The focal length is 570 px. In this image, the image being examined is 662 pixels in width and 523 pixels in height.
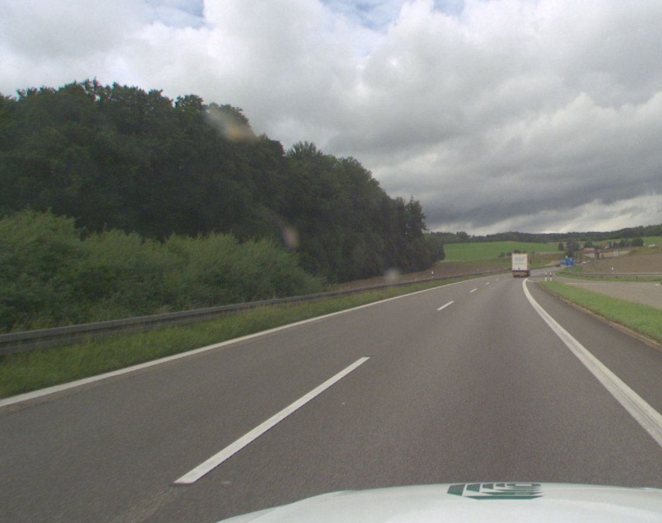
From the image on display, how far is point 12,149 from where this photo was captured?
74.6m

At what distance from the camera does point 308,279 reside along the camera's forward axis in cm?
2378

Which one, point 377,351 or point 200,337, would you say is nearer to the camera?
point 377,351

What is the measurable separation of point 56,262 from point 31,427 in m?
7.54

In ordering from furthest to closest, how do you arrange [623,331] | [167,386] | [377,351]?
[623,331]
[377,351]
[167,386]

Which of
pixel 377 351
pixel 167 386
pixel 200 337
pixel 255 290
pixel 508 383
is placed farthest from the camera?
pixel 255 290

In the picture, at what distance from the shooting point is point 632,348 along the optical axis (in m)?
9.39

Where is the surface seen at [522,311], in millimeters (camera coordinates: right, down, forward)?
(6887, 1792, 19543)

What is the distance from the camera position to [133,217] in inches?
3513

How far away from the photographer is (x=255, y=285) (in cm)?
1969

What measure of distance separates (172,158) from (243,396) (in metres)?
84.2

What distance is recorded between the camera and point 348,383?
316 inches

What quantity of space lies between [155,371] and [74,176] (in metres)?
67.3

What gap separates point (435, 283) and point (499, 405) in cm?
4542

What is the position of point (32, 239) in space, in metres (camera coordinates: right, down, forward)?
(-5.46, -0.42, 13.11)

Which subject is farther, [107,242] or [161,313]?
[107,242]

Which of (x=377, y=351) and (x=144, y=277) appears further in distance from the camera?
(x=144, y=277)

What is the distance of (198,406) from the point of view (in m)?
7.21

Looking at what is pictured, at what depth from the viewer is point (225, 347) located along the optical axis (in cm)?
1332

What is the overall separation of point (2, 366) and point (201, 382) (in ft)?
8.49

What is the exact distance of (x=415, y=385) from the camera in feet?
24.8

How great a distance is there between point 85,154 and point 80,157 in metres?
0.64

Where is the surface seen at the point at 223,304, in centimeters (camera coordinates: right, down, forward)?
(-286, 126, 1830)
